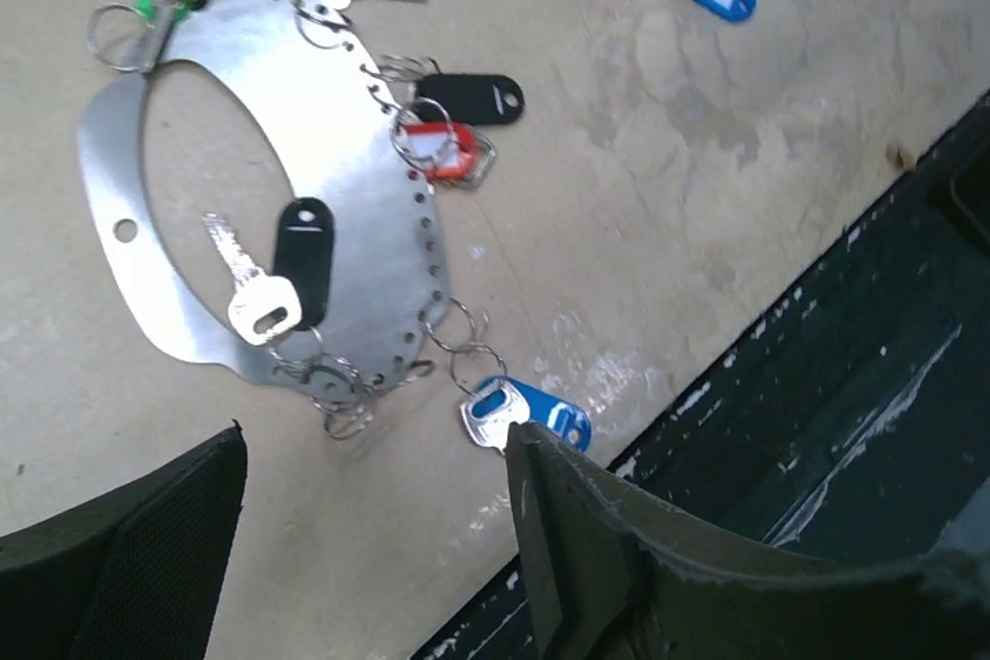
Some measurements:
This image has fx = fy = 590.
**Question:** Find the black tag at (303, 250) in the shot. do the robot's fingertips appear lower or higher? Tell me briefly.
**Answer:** In the shot, the robot's fingertips appear lower than the black tag at (303, 250).

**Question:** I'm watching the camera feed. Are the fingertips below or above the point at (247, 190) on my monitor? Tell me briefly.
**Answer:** The fingertips appear below the point at (247, 190) in the picture.

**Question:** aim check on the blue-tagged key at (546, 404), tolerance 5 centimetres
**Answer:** no

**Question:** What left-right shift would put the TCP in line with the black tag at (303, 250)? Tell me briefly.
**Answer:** Should be 3.4 centimetres left.

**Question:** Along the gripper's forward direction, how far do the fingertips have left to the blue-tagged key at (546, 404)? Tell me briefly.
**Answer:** Close to 5.0 centimetres.

